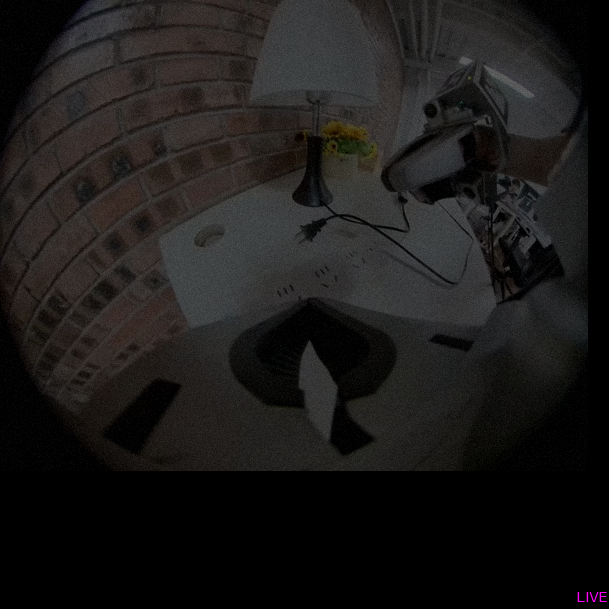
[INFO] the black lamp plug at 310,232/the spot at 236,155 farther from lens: the spot at 236,155
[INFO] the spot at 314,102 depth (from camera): 19.4 cm
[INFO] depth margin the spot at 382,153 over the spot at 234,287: 35.8 cm
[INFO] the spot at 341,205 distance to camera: 29.9 cm
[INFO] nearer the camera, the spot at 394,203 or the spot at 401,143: the spot at 394,203
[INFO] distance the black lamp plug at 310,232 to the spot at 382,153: 56.5 cm
